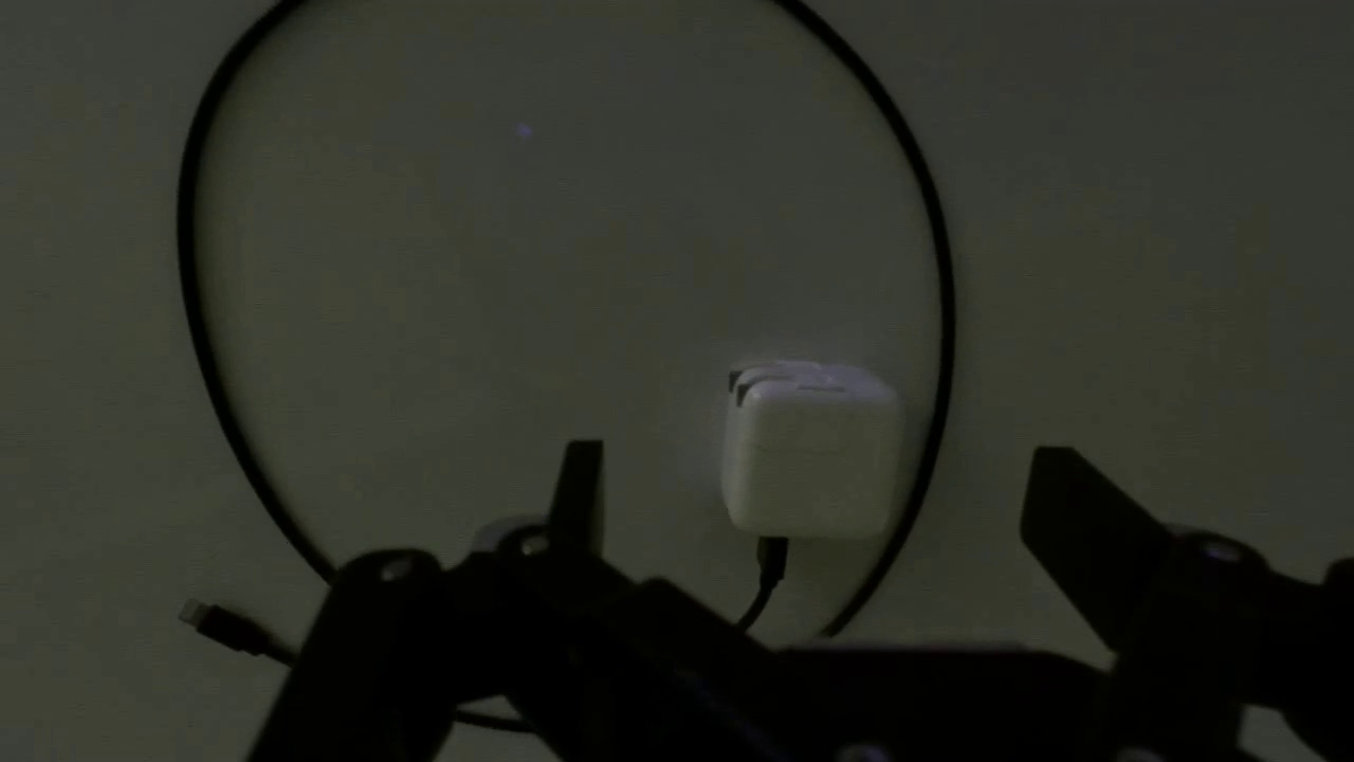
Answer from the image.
Report the depth value at the white charger block. Use cm. -> 22.4 cm
How wide do my fingers need to spread to hold the white charger block, in cm? -> 5.2 cm
